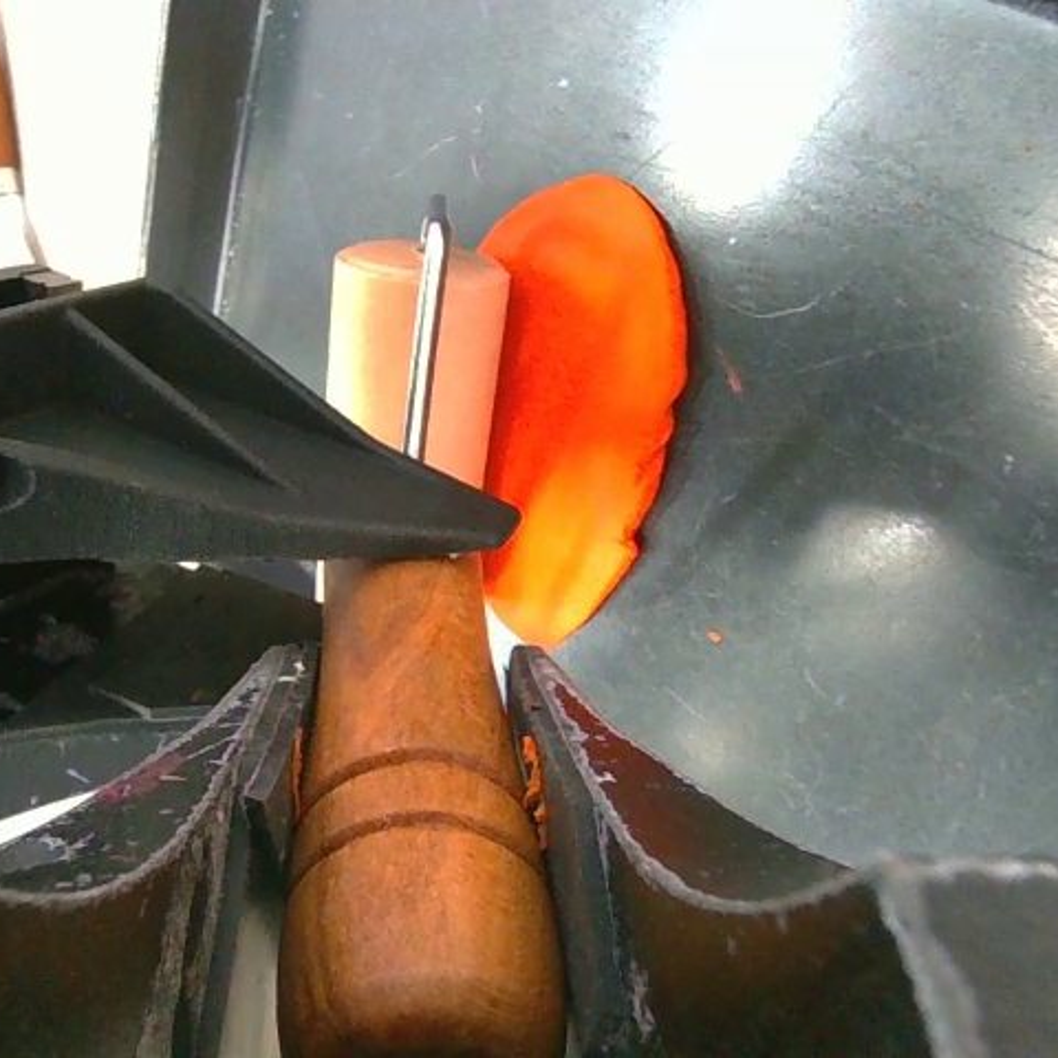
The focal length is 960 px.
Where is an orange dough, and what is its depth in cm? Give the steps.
Position in the image: (594, 362)
Endpoints: (582, 177), (588, 618)
Size in pixels = sqrt((588 - 582)^2 + (618 - 177)^2) = 441 px
Actual size: about 10.3 cm
Depth = focal length * actual size / size in pixels = 960 * 10.3 / 441 = 22.4 cm
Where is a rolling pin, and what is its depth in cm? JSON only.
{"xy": [417, 946], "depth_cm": 9.0}
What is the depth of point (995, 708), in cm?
17.2
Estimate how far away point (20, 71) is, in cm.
42.0
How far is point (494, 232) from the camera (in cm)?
23.2
